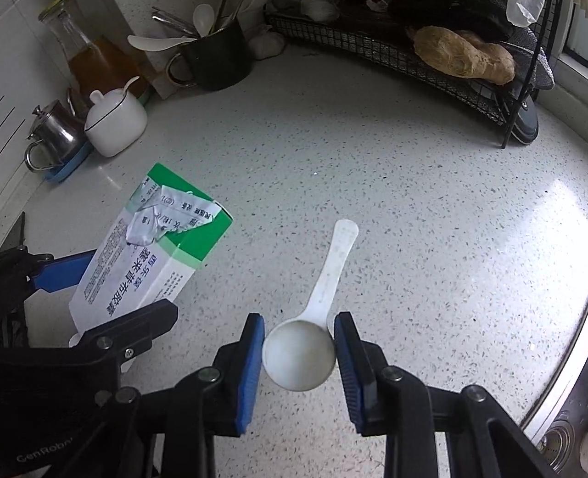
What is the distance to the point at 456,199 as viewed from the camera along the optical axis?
7.62 inches

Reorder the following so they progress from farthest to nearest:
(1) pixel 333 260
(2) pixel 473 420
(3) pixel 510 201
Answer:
(3) pixel 510 201 > (1) pixel 333 260 > (2) pixel 473 420

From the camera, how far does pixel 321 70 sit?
30.9cm

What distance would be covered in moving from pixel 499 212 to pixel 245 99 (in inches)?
11.85

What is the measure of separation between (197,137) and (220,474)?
0.330 metres

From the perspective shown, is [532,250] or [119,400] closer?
[119,400]

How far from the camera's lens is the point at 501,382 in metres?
0.128

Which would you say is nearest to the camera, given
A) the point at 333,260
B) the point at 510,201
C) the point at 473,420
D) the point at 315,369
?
the point at 473,420

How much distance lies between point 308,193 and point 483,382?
7.66 inches

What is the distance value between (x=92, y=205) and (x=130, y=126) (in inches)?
5.00

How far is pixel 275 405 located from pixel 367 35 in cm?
37.0

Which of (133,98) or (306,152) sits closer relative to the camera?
(306,152)

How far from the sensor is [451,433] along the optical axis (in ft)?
0.188

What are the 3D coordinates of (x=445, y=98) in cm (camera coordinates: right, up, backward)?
(16.6, 15.7, -24.6)

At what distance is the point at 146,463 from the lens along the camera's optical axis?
4.8 cm

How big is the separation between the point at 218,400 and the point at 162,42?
0.423 metres

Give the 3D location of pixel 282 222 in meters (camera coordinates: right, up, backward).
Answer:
(-0.009, 0.013, -0.218)

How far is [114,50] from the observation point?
31.5cm

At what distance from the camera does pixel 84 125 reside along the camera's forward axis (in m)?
0.366

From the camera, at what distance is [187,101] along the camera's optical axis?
34.8 centimetres

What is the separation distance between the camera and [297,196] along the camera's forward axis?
8.89 inches

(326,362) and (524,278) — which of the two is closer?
(326,362)

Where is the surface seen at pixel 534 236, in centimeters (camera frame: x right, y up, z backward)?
(19.5, 0.4, -16.3)
